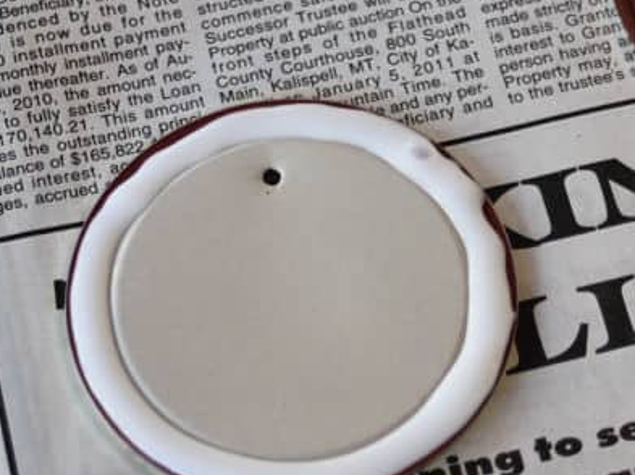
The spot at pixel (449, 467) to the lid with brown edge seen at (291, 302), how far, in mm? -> About 34 mm.
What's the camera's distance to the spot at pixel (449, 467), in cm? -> Around 25.9 cm.
